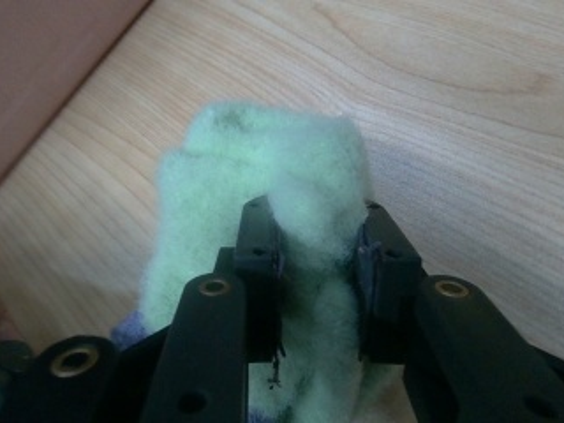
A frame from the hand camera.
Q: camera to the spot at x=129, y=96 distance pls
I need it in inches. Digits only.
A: 7.6
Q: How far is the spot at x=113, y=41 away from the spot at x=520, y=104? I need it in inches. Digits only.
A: 7.8
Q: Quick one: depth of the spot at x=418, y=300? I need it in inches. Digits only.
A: 2.7
